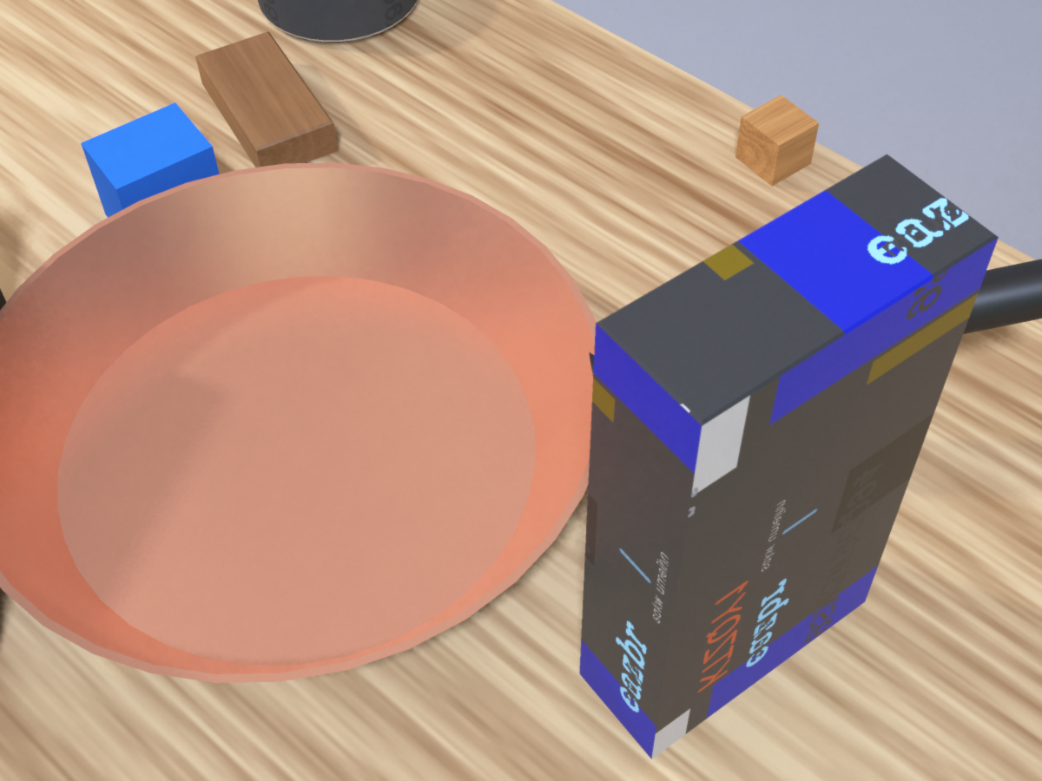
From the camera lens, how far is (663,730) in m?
0.455

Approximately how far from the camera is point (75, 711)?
0.482 metres

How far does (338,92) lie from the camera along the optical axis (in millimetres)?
683

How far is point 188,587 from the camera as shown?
0.507m

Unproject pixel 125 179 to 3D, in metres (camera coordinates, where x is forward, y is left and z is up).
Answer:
(0.585, 0.166, 0.089)

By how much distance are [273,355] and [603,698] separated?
20.2 centimetres

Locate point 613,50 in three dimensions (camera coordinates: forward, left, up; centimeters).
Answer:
(70.1, -4.7, 17.1)

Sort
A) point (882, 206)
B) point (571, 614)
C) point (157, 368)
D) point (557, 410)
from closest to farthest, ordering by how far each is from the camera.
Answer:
point (882, 206), point (571, 614), point (557, 410), point (157, 368)

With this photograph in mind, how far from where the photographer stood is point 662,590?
387 millimetres

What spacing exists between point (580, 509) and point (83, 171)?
296mm

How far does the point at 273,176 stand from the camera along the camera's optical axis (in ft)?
1.919

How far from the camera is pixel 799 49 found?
5.765ft

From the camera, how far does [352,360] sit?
572 millimetres

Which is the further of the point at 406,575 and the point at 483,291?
the point at 483,291

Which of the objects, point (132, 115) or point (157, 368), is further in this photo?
point (132, 115)

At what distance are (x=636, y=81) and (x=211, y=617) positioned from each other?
34.3 cm

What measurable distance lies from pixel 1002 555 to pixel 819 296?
21.9 cm

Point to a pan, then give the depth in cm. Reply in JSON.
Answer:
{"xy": [299, 420], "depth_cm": 55.4}
